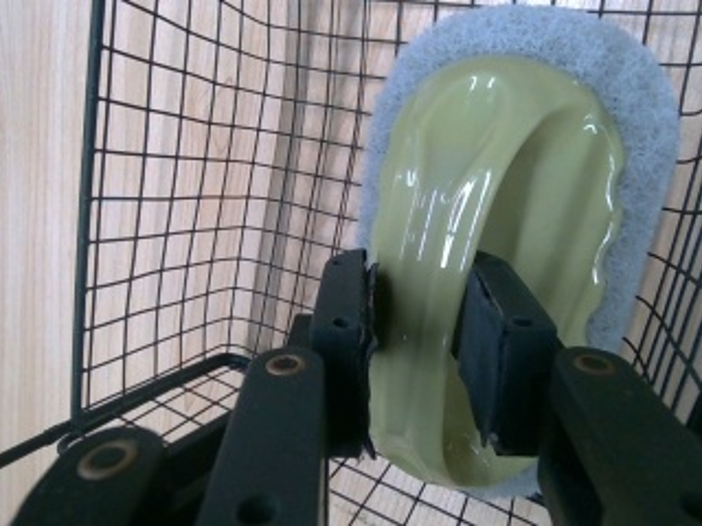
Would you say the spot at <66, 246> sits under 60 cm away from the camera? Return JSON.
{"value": true}
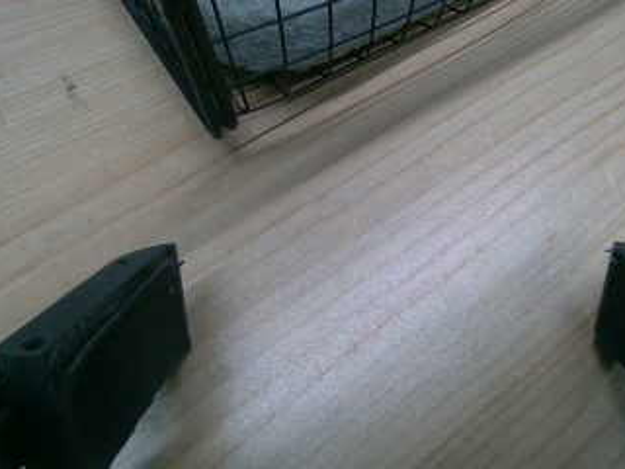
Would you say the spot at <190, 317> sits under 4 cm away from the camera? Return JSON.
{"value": false}
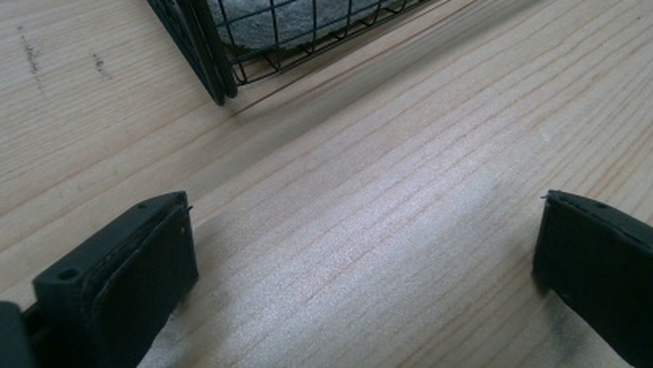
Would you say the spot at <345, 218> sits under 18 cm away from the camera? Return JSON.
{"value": true}
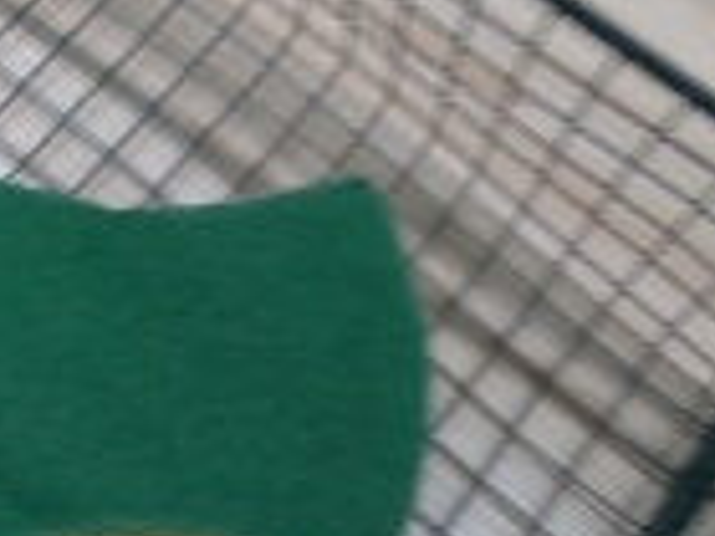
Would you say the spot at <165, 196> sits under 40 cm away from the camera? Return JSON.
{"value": true}
